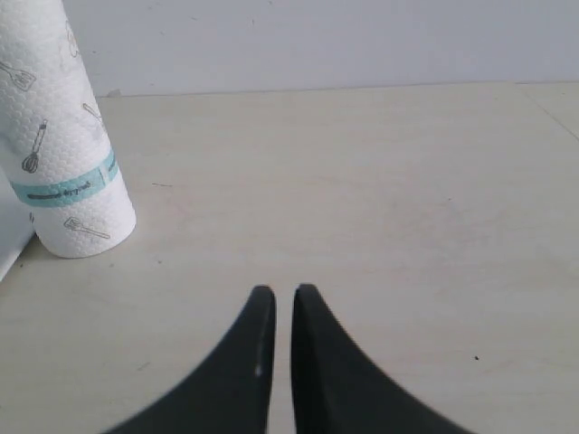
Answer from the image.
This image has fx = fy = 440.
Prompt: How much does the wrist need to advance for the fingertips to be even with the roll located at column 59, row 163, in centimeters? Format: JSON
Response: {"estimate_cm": 22.1}

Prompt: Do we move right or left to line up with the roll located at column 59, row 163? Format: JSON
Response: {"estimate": "left"}

